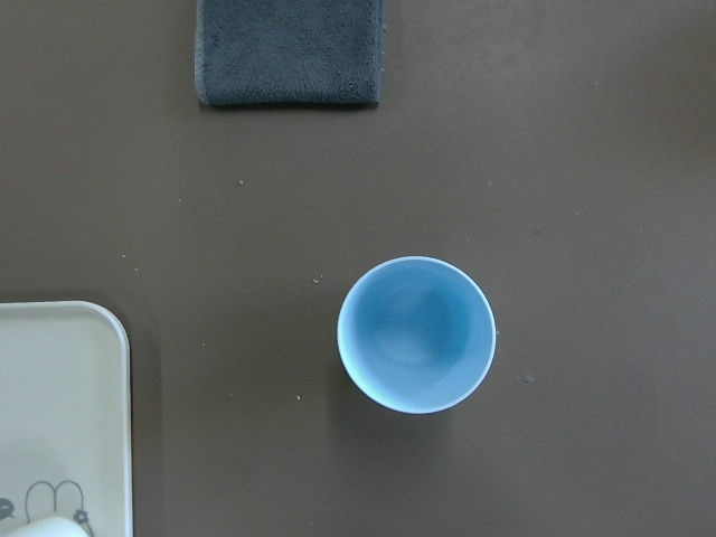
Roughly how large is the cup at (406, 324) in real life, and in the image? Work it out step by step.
True size: about 7.7 cm
Edges: (360, 278), (472, 390)
Apparent size = sqrt((472 - 360)^2 + (390 - 278)^2) = 158 px
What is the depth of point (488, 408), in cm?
32.9
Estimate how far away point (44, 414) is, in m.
0.352
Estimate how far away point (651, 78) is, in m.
0.329
